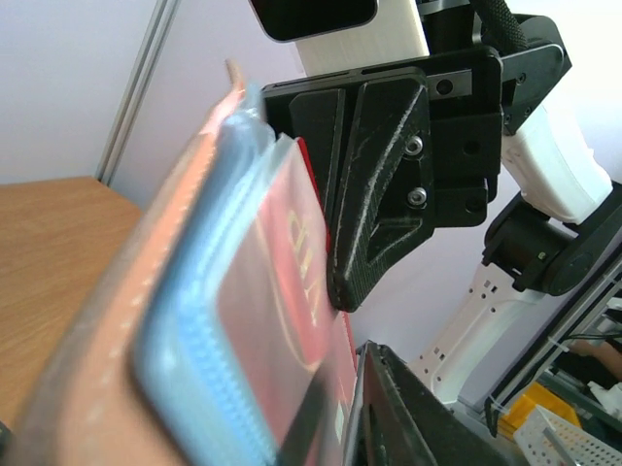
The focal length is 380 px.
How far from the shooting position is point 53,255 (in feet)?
1.93

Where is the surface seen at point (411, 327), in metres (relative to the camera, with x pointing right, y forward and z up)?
(0.224, 0.820, -0.211)

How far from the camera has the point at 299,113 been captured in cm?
14.1

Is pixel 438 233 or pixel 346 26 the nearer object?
pixel 346 26

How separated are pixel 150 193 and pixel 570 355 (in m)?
1.36

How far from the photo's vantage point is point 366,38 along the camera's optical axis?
0.477 feet

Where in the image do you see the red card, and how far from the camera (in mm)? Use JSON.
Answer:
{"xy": [291, 282], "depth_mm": 72}

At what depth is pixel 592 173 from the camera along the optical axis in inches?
13.43

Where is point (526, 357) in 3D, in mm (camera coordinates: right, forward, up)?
(439, 759, -257)

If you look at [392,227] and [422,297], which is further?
[422,297]

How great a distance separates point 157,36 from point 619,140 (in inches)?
35.44

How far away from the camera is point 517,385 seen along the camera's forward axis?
0.77m

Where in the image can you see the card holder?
[106, 331]

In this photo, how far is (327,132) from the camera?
132mm

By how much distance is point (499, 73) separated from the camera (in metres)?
0.14

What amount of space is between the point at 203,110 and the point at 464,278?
64.8 centimetres

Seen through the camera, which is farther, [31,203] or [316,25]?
[31,203]

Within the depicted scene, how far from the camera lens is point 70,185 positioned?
78.8 cm

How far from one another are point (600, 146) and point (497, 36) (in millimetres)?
611
